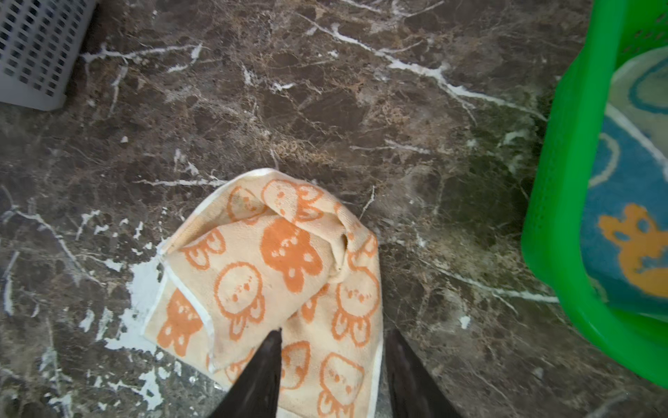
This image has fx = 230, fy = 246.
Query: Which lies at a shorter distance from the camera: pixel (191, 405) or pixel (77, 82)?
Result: Looking at pixel (191, 405) and pixel (77, 82), what sits nearer the lens is pixel (191, 405).
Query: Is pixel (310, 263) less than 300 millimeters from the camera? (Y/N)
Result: Y
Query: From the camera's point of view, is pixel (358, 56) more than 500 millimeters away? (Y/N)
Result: N
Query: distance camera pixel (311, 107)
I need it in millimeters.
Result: The picture puts pixel (311, 107) at a depth of 268 millimeters.
